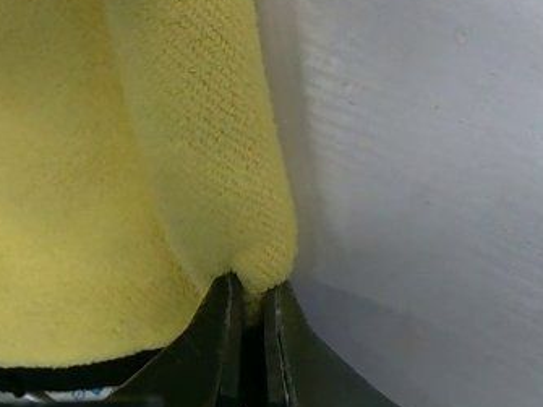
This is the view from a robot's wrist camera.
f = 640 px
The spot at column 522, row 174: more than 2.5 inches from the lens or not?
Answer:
Yes
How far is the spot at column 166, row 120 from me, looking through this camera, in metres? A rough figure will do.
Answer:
~0.13 metres
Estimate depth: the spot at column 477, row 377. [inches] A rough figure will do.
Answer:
~6 inches
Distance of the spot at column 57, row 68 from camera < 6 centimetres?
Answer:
No
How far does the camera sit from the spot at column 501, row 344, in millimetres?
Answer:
~141 millimetres
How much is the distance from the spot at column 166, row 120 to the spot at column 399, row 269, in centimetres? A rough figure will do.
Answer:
~6 centimetres
